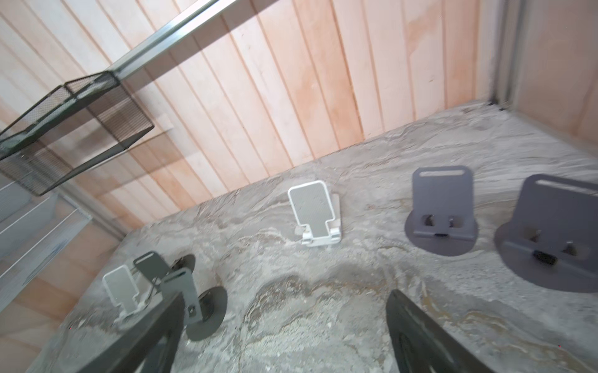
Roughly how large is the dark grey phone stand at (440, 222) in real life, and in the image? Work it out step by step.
Actual size: about 11.3 cm
Opposite edges: (438, 167), (442, 255)
Apparent size = sqrt((442 - 438)^2 + (255 - 167)^2) = 88 px
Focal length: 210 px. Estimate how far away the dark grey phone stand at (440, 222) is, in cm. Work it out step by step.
Depth = focal length * actual size / apparent size = 210 * 11.3 / 88 = 27.0 cm
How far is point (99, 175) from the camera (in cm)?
67.2
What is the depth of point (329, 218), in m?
0.343
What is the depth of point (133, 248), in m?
0.668
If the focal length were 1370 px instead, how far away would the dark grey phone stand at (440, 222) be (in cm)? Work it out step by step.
Depth = focal length * actual size / apparent size = 1370 * 11.3 / 88 = 175.9 cm
